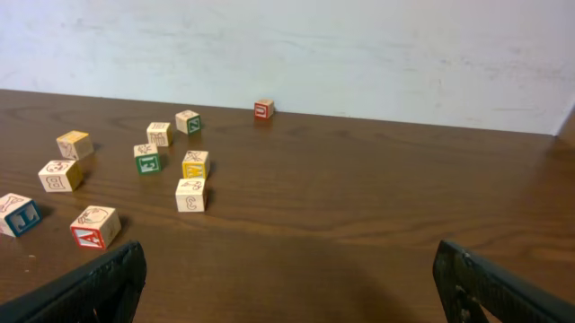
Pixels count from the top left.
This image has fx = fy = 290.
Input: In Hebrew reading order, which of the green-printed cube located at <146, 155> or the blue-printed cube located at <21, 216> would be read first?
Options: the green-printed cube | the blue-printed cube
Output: the green-printed cube
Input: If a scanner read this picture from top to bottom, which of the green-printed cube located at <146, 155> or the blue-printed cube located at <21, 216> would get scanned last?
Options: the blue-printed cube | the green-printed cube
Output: the blue-printed cube
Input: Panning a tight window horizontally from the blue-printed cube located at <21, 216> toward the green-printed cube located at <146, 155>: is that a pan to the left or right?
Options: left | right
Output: right
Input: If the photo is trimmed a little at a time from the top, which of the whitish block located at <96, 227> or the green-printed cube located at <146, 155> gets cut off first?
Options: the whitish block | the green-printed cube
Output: the green-printed cube
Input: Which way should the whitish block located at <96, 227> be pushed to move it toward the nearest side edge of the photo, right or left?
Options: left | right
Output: left
